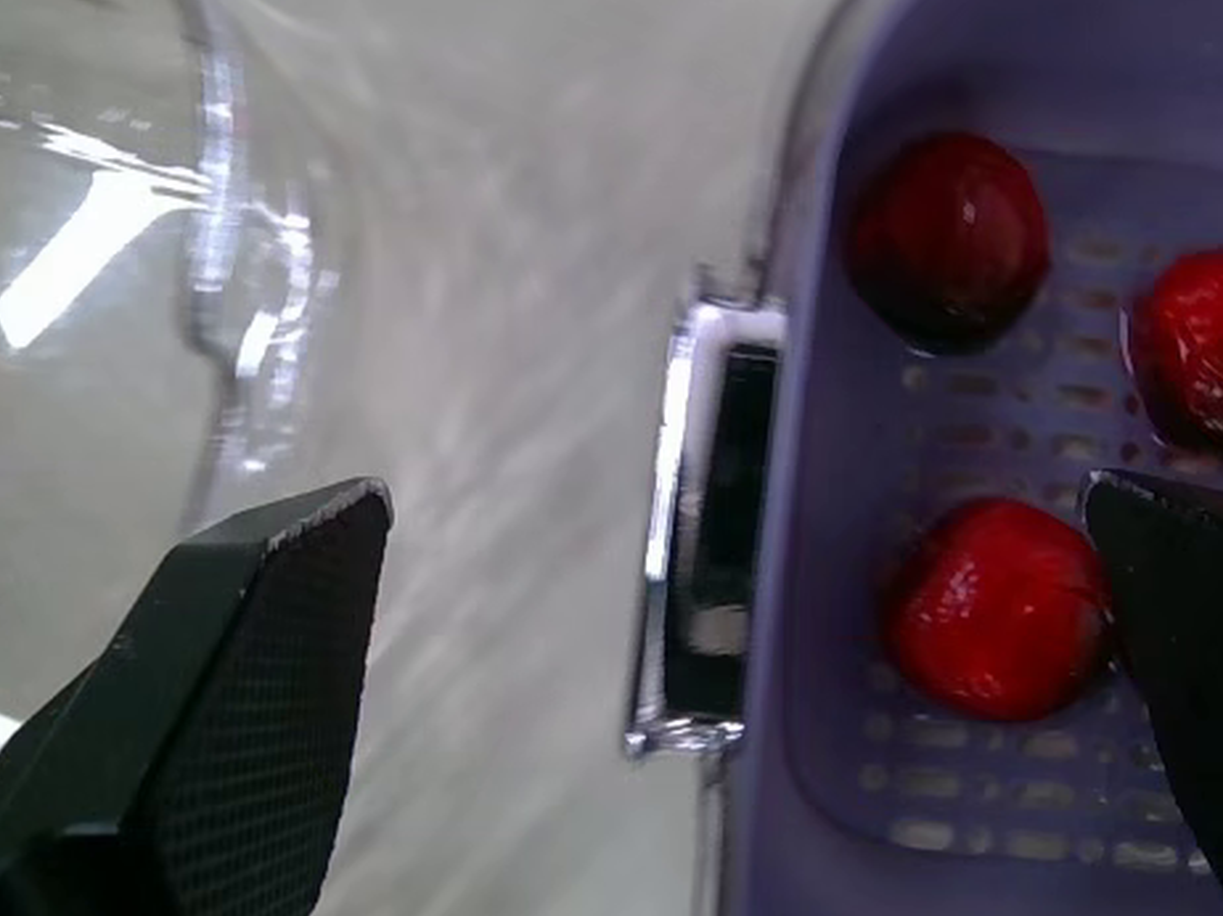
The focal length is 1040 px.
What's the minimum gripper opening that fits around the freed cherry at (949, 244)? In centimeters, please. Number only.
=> 2.9
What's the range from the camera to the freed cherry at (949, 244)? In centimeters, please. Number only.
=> 14.6
